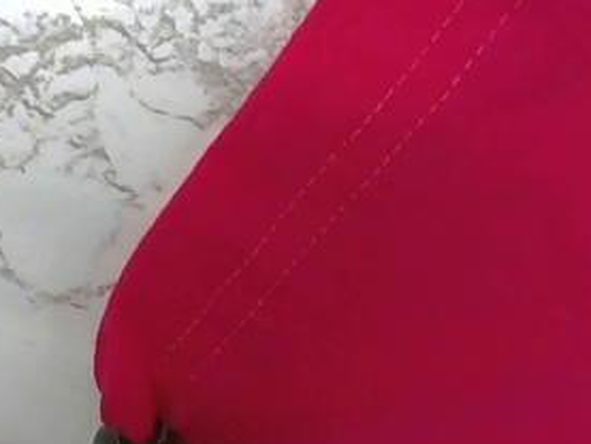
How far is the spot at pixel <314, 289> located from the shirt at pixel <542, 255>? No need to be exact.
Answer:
about 35 millimetres
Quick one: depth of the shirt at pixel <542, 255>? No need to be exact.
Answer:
about 136 millimetres
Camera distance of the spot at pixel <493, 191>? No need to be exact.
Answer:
about 132 millimetres
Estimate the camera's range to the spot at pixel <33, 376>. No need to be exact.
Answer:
about 137 millimetres
